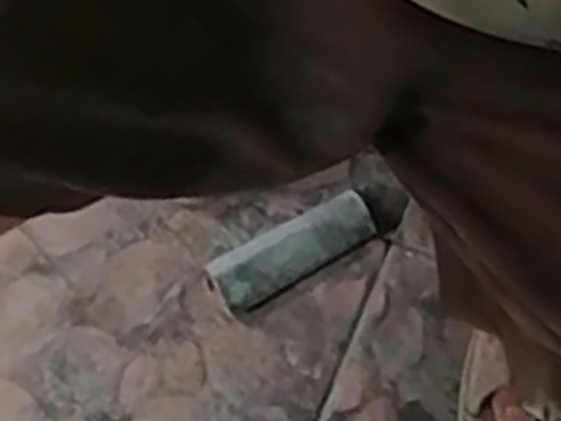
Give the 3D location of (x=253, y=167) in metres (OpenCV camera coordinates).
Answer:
(-0.013, -0.020, 0.451)

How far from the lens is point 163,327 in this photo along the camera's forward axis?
0.639 m

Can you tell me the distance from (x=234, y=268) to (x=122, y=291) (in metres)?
0.078

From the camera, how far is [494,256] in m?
0.380

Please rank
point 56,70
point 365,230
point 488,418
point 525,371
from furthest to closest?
point 365,230 > point 488,418 > point 56,70 > point 525,371

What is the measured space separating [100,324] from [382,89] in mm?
306

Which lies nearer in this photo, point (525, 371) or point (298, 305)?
point (525, 371)

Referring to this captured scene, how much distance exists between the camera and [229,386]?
0.618 meters

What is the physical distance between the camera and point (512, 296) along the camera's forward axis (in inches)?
14.42

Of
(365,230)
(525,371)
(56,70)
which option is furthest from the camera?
(365,230)

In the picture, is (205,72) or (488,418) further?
(488,418)

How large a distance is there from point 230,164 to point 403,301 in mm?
235

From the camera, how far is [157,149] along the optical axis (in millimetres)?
428

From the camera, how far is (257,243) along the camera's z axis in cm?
65.2

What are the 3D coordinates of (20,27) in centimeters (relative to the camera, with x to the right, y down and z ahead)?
(-9.9, -7.0, 37.6)

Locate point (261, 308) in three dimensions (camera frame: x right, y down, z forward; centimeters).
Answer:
(-1.3, 6.5, 64.4)

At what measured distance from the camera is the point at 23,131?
1.286ft

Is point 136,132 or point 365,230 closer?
point 136,132

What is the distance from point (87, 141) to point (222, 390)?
25.6cm

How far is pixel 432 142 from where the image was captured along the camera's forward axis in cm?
44.3

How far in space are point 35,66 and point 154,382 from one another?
0.287 metres

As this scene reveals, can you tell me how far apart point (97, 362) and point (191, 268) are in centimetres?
8.9

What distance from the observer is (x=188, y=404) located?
24.12 inches
